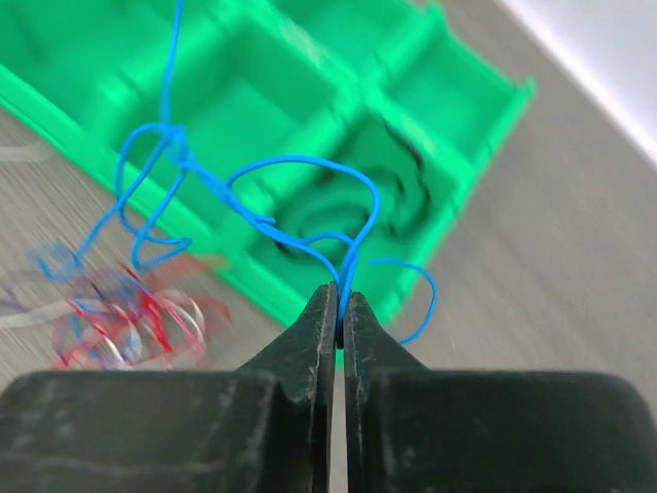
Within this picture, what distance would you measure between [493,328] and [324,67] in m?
0.27

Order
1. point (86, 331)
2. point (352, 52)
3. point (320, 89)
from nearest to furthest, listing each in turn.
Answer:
point (86, 331)
point (320, 89)
point (352, 52)

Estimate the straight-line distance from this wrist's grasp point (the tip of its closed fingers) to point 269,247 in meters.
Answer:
0.23

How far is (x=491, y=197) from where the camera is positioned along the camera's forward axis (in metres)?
0.45

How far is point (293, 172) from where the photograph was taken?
1.031ft

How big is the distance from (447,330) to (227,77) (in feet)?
0.98

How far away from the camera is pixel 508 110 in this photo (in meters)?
0.40

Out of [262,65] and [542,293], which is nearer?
[262,65]

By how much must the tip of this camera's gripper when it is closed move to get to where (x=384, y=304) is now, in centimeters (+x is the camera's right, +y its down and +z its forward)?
(3.5, 2.3, 15.6)

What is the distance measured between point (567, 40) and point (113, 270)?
0.59m

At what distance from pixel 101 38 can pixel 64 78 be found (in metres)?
0.05

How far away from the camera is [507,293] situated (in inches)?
16.45

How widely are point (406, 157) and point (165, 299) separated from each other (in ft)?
0.73

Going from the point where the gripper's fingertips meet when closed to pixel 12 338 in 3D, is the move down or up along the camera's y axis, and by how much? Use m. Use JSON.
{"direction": "down", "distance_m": 0.046}

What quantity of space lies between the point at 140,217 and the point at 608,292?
45.5 centimetres

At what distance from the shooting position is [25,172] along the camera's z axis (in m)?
0.35

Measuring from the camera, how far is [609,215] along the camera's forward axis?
0.48m

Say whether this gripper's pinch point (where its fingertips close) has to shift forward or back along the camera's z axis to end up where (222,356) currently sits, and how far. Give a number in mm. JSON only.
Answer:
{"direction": "forward", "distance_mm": 193}

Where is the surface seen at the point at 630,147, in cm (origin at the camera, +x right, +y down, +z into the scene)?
(37.0, -12.1, 52.3)

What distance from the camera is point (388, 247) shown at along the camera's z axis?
398mm

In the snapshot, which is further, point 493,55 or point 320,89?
point 493,55

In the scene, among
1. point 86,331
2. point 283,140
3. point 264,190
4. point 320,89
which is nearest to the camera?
point 264,190

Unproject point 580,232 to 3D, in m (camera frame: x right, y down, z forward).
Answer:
(0.271, -0.015, 0.462)

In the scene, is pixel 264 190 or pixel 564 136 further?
pixel 564 136

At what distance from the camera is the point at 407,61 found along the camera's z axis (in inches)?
15.04

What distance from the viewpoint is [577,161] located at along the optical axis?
0.49 metres

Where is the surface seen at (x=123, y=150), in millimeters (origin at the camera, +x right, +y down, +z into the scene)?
(-147, -69, 326)
